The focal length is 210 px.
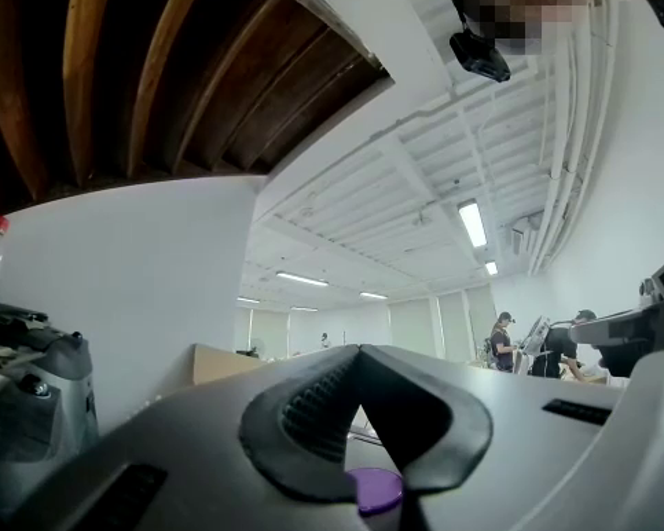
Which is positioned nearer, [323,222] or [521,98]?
[521,98]

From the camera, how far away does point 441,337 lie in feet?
15.722

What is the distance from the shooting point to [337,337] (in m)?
5.722

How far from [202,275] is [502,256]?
479.9 centimetres

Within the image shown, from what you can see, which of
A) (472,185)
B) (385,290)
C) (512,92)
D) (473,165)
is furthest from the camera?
(385,290)

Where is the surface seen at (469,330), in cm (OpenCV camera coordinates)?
(339.4, 172.7, 449.1)

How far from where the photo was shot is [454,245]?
3.117 metres

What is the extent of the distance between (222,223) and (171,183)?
43.7cm

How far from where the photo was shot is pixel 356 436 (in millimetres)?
1131

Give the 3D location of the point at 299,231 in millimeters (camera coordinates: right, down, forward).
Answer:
(-437, -438, 2699)

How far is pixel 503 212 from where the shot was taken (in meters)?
2.184

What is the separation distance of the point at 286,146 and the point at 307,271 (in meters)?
3.026

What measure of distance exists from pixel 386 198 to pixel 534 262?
11.291 feet

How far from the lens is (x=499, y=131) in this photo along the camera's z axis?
3.749 ft

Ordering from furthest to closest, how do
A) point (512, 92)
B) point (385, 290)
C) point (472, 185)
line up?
point (385, 290) > point (472, 185) > point (512, 92)

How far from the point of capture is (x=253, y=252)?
3453mm

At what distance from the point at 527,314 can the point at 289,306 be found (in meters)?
5.972

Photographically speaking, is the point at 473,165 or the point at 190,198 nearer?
the point at 190,198

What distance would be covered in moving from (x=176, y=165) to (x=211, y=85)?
602 millimetres

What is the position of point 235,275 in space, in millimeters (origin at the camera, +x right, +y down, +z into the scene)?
(-688, 81, 1448)

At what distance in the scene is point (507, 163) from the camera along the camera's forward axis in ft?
4.691

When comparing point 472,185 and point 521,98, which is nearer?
point 521,98

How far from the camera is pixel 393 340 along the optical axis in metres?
5.390
